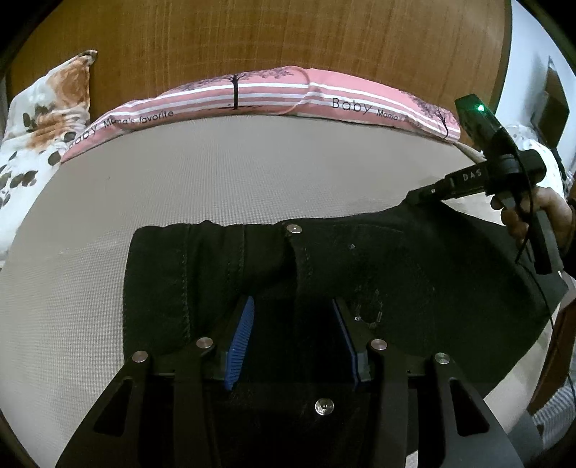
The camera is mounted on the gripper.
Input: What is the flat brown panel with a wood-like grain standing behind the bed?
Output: It is the bed's wooden headboard.
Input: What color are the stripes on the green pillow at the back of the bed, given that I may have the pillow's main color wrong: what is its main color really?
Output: Pink
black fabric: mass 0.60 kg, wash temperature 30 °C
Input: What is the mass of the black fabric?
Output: 0.60 kg
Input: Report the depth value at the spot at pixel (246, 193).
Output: 22.7 cm
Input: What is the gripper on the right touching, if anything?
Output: The black cloth
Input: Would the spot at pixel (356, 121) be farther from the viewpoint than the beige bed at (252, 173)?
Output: Yes
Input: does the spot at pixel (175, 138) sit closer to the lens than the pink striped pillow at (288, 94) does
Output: Yes
